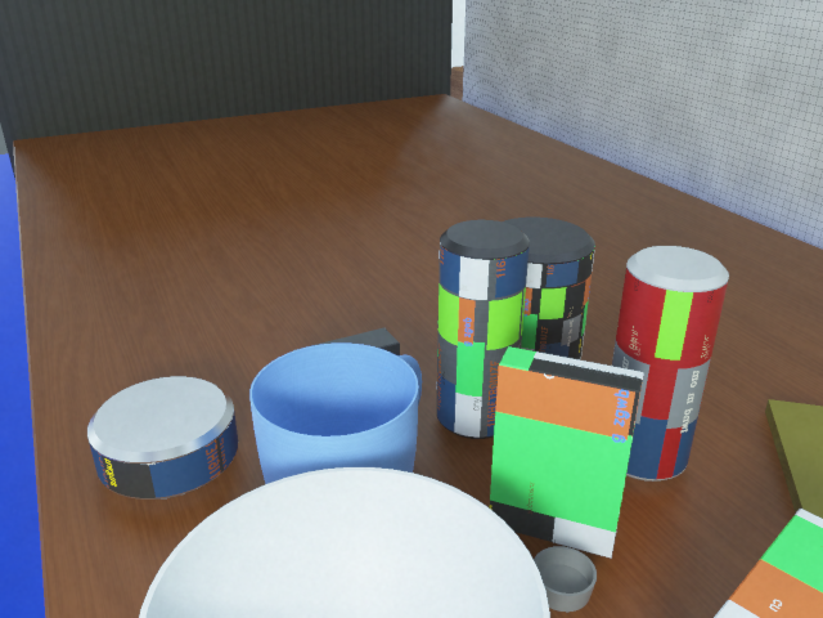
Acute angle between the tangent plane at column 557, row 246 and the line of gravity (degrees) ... 90
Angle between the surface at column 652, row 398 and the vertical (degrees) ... 0
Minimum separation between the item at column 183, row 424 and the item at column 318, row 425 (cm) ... 3
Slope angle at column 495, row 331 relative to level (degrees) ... 90
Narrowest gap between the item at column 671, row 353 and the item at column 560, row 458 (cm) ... 5
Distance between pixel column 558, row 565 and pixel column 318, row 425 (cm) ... 17
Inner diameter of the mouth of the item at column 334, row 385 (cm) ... 9
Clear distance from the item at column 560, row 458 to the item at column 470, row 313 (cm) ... 6
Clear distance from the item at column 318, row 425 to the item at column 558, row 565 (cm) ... 8
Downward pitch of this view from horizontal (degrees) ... 28
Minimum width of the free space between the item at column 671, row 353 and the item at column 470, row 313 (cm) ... 6
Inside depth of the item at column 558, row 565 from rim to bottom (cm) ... 1
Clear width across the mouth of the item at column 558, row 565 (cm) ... 3
